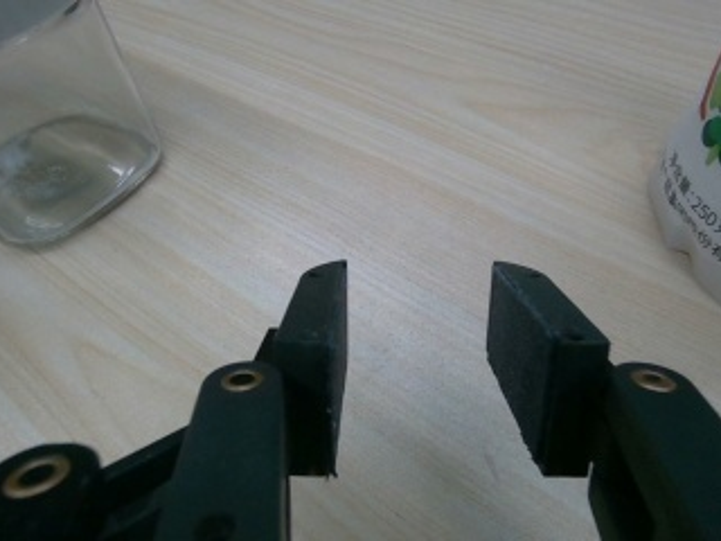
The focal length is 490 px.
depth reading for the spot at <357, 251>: 172 millimeters
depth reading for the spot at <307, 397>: 74 millimeters
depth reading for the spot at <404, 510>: 122 millimeters
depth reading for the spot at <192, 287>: 166 millimeters
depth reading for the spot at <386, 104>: 221 millimeters
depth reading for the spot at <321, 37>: 259 millimeters
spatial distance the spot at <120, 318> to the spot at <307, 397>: 110 millimeters
